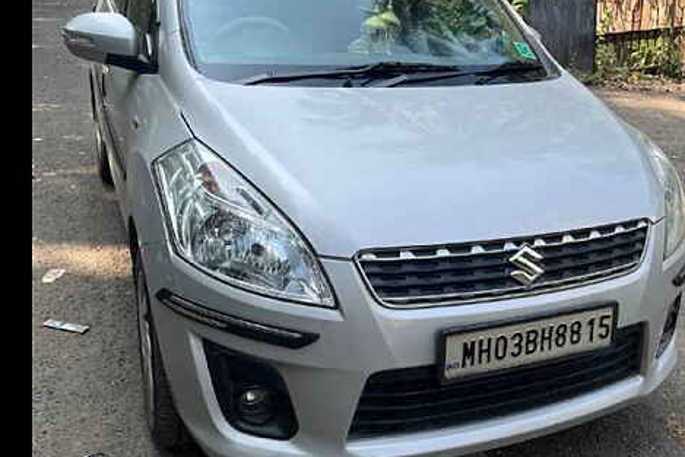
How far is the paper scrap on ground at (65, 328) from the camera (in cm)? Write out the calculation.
Edges: (42, 322), (88, 330)
Actual size ≈ 19.7 cm
Size in the image = √((88 - 42)² + (330 - 322)²) = 47 px
Focal length ≈ 810 px
Depth = focal length · actual size / size in the image = 810 · 19.7 / 47 = 339.5 cm
